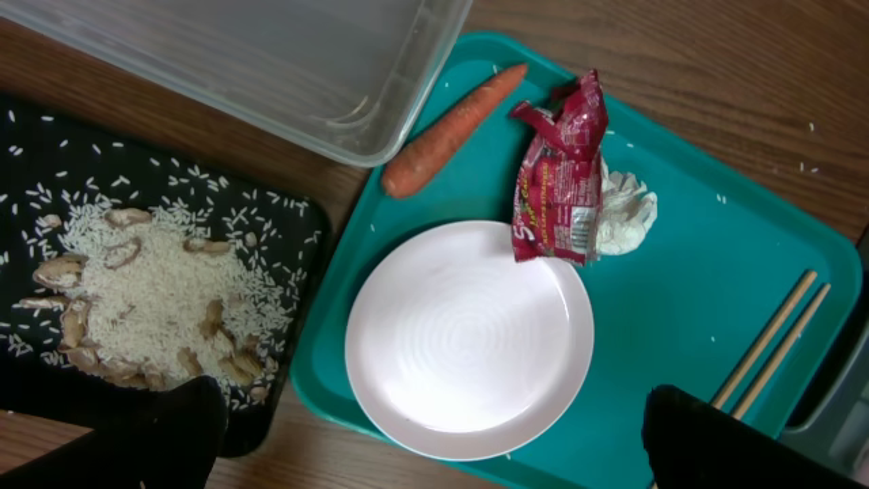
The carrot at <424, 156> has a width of 2.3 centimetres.
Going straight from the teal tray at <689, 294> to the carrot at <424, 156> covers 25.5 centimetres.
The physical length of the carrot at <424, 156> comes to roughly 12.4 centimetres.
